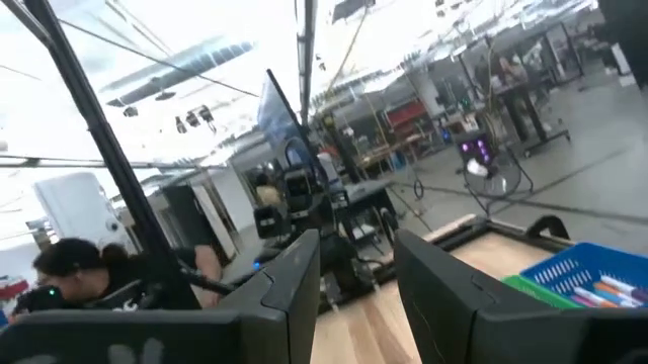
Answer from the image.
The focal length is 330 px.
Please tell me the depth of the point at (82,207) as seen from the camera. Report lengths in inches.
roughly 144.1 in

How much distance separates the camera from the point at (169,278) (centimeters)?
roughly 73.2 cm

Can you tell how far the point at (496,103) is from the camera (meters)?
roughly 4.355 m

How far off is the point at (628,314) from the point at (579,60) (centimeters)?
roughly 582.0 cm

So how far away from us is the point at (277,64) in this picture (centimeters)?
roughly 415.1 cm

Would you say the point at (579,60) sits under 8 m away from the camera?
yes

